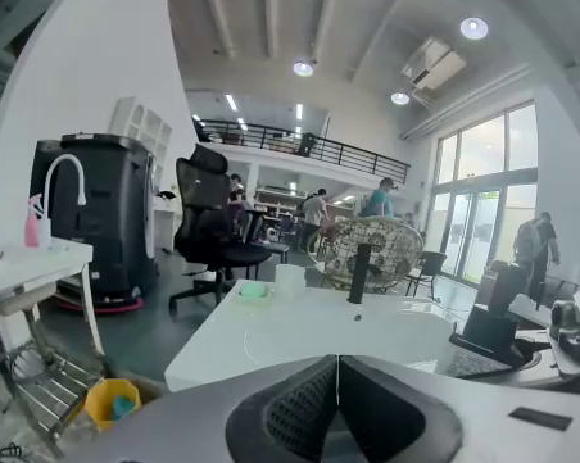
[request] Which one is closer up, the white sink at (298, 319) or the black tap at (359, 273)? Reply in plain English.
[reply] That's the white sink.
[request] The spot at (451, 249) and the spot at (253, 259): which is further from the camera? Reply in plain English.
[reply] Farther: the spot at (451, 249)
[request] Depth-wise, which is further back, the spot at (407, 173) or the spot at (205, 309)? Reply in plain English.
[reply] It's the spot at (407, 173).
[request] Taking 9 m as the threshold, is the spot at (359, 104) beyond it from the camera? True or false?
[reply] false
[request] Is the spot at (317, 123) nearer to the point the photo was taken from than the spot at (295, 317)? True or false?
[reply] false
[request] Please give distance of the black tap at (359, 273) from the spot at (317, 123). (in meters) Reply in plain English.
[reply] They're about 6.17 m apart.
